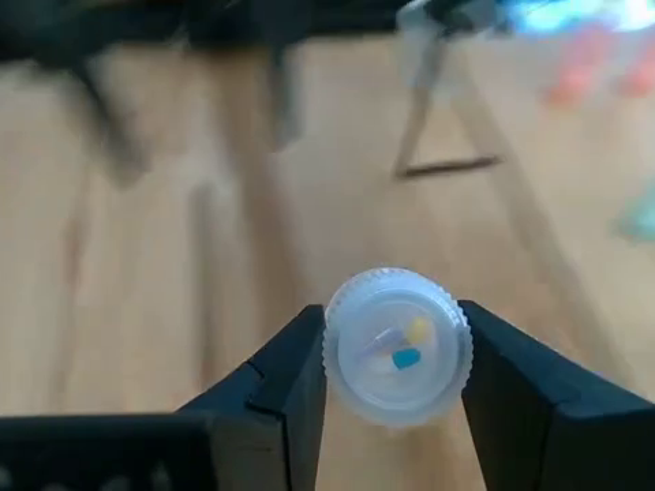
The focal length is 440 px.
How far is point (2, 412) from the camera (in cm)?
29.4
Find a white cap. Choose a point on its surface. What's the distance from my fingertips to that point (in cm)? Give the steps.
Where the fingertips would meet: at (393, 321), depth ~ 10.9 cm
White cap: at (397, 338), depth ~ 8.8 cm
Forward = object depth - fingertip depth = 8.8 - 10.9 = -2.1 cm
Right of the fingertips ~ -0.1 cm
Down from the fingertips ~ 0.0 cm
Distance = sqrt(forward**2 + right**2 + down**2) = sqrt((-2.1)**2 + (-0.1)**2 + 0.0**2) = 2.1 cm
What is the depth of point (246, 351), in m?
0.333
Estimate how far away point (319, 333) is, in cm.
8.9
